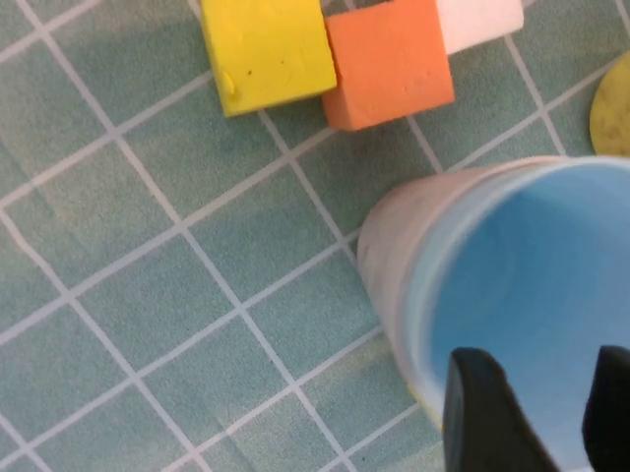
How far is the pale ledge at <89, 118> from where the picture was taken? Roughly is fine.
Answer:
I can't spot any pale ledge.
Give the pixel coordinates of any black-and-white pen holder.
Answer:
I can't spot any black-and-white pen holder.
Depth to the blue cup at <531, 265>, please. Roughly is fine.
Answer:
207 millimetres
